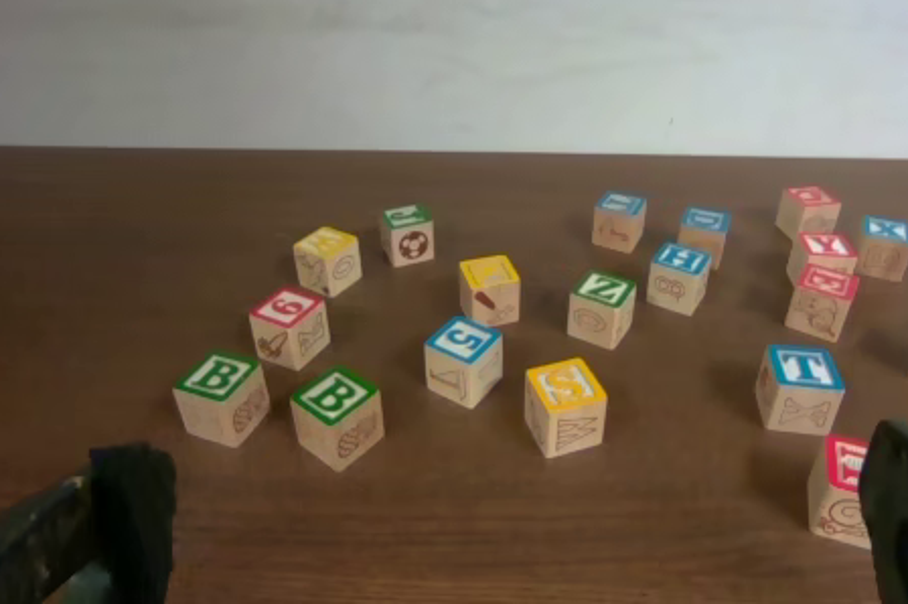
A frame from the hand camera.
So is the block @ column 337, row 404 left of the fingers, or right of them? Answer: left
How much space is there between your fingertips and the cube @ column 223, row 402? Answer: 24.4 cm
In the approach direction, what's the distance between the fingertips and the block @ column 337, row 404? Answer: 16.6 cm
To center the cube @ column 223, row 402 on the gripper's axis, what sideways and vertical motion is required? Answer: 12.5 cm left, 12.7 cm down
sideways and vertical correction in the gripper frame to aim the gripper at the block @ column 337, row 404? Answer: 7.3 cm left, 12.7 cm down
